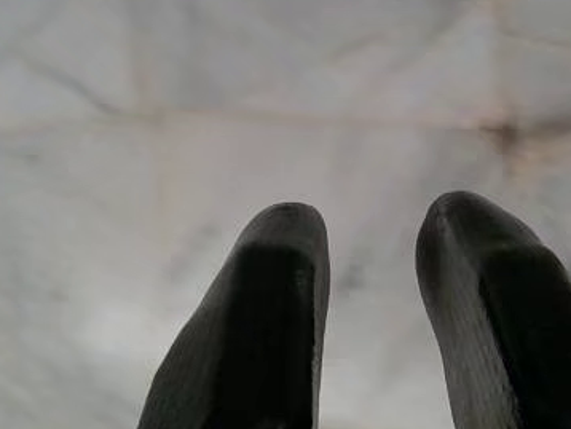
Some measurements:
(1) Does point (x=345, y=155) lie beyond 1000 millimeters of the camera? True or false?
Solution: False
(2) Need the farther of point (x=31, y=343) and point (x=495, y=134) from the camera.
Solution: Point (x=31, y=343)
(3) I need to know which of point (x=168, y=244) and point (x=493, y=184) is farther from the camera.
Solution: Point (x=168, y=244)
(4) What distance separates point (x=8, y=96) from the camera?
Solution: 854 millimeters
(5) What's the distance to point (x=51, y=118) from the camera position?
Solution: 841 millimeters
